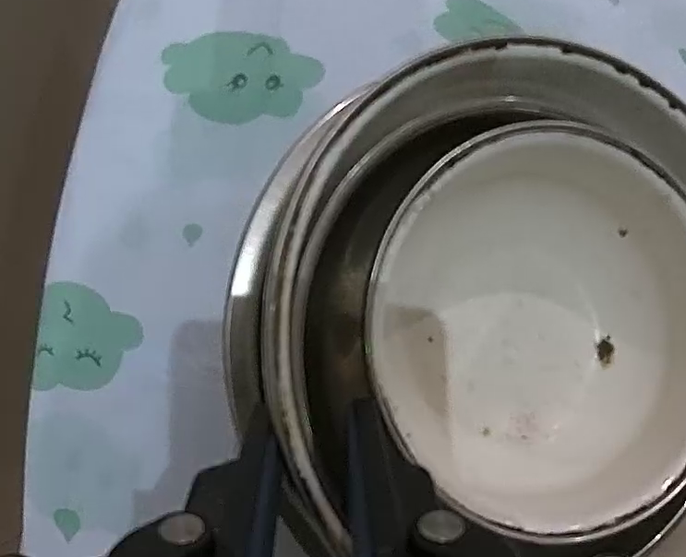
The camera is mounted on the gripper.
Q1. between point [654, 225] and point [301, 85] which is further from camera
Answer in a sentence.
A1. Of point [654, 225] and point [301, 85], the camera is farther from point [301, 85].

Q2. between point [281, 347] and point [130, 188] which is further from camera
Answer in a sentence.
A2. Of point [281, 347] and point [130, 188], the camera is farther from point [130, 188].

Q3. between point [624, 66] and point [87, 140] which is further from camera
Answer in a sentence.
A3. Of point [624, 66] and point [87, 140], the camera is farther from point [87, 140].

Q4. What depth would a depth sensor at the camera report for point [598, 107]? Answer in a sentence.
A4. The z-distance from the camera to point [598, 107] is 0.155 meters.

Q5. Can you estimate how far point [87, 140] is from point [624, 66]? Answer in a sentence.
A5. The 3D distance between point [624, 66] and point [87, 140] comes to 0.203 meters.

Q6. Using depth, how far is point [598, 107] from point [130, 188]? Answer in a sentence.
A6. Measured in 3D, the distance from point [598, 107] to point [130, 188] is 0.173 meters.

